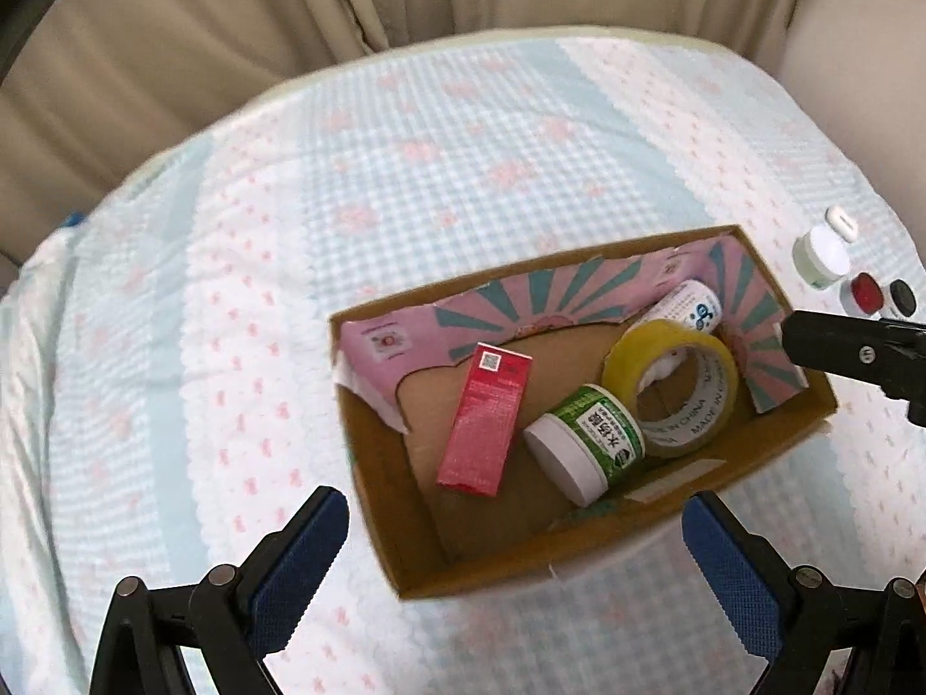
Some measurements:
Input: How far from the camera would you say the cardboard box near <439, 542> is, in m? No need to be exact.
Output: 0.27 m
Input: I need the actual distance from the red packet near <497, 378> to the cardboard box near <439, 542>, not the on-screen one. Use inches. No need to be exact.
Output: 5 in
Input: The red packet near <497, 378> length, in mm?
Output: 102 mm
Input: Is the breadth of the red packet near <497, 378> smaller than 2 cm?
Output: No
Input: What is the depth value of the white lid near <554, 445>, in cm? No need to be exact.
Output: 24 cm
